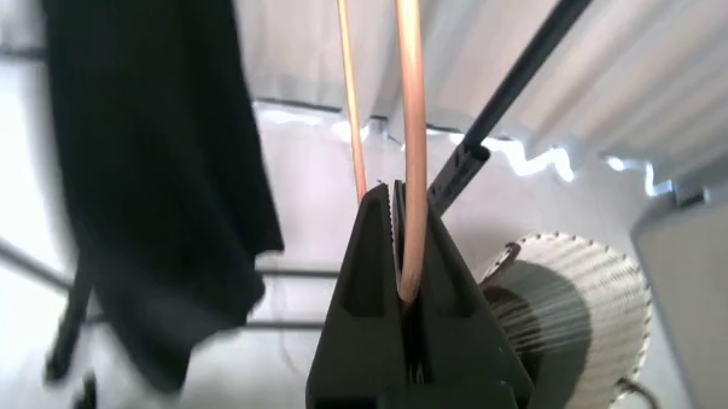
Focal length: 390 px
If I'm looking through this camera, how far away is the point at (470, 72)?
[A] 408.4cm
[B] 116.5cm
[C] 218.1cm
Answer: B
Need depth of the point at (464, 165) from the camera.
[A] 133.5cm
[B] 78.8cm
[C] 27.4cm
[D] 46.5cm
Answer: D
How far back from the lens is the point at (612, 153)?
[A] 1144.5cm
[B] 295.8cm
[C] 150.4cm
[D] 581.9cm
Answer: C
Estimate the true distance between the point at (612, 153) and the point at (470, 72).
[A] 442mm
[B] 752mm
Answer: B
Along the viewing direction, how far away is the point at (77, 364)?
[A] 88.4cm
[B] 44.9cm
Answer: A
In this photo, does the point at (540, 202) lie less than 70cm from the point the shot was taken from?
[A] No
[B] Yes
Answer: A
